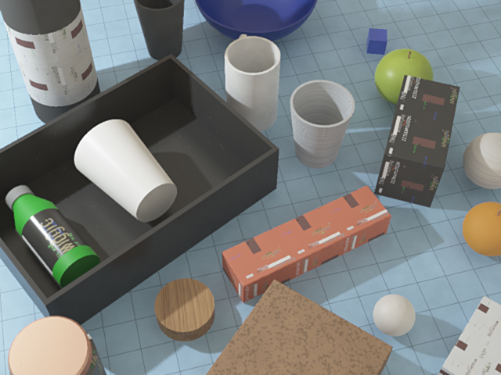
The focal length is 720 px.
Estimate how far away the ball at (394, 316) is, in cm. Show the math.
Actual size ≈ 4.2 cm
Edge pixels: (394, 294), (394, 336)
Size in the image = 336 − 294 = 42 px
Depth = focal length × actual size ÷ size in the image = 720 × 4.2 ÷ 42 = 72.0 cm
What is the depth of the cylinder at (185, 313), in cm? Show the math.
Actual size ≈ 6.6 cm
Edge pixels: (179, 279), (191, 340)
Size in the image = √((191 − 179)² + (340 − 279)²) = 62 px
Depth = focal length × actual size ÷ size in the image = 720 × 6.6 ÷ 62 = 76.6 cm
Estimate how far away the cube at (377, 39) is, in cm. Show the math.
Actual size ≈ 3.3 cm
Edge pixels: (376, 53), (378, 29)
Size in the image = √((378 − 376)² + (53 − 29)²) = 24 px
Depth = focal length × actual size ÷ size in the image = 720 × 3.3 ÷ 24 = 99.0 cm
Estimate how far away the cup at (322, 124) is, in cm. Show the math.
Actual size ≈ 10.5 cm
Edge pixels: (322, 80), (322, 167)
Size in the image = 167 − 80 = 87 px
Depth = focal length × actual size ÷ size in the image = 720 × 10.5 ÷ 87 = 86.9 cm
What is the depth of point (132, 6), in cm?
105.8
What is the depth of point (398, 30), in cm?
103.3
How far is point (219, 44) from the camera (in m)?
1.012
